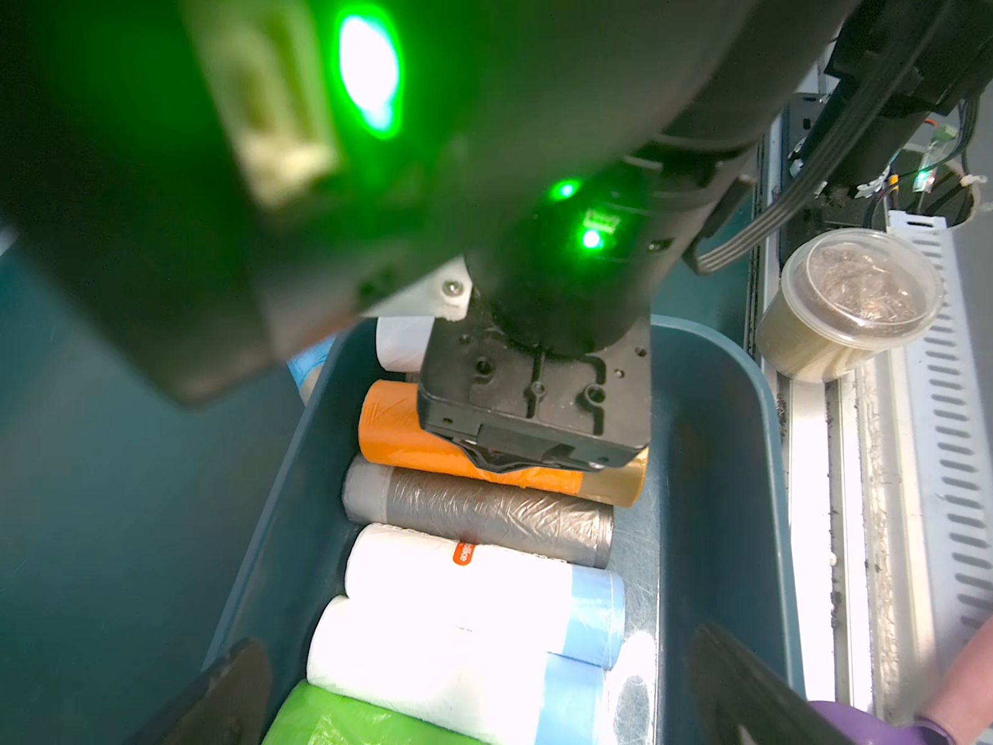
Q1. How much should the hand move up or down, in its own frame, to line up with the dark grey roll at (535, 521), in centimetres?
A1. down: 7.0

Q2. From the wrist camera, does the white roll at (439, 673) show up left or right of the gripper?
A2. left

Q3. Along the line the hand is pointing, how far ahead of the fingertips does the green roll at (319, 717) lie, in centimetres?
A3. 5.1

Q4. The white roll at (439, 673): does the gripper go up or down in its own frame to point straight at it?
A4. down

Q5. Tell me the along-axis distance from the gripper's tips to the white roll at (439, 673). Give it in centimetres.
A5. 6.1

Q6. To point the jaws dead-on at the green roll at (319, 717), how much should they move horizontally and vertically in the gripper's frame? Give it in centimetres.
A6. left: 7.2, down: 12.9

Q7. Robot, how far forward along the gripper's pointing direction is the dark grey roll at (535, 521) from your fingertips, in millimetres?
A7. 111

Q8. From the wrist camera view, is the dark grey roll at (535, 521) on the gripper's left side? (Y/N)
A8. N.

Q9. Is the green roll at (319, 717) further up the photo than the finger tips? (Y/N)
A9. N.

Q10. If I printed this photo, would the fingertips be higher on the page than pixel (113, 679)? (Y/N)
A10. Y.

